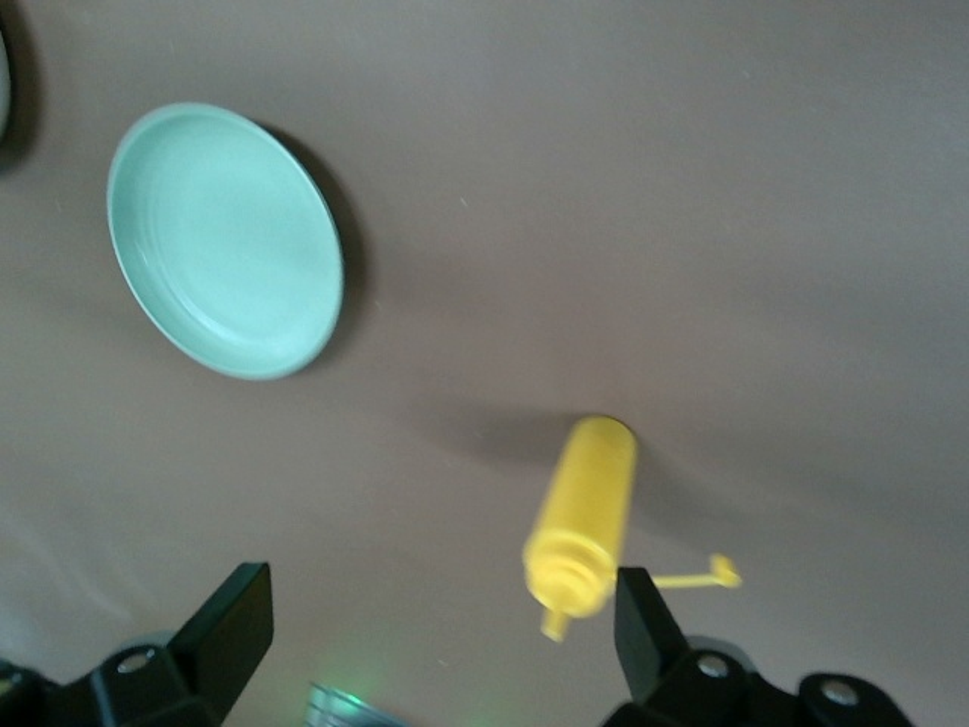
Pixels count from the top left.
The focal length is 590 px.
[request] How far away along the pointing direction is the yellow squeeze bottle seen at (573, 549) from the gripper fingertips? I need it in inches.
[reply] About 5.1 in
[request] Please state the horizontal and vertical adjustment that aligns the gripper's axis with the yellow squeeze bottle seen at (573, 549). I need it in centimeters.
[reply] Right: 5.5 cm; down: 4.9 cm
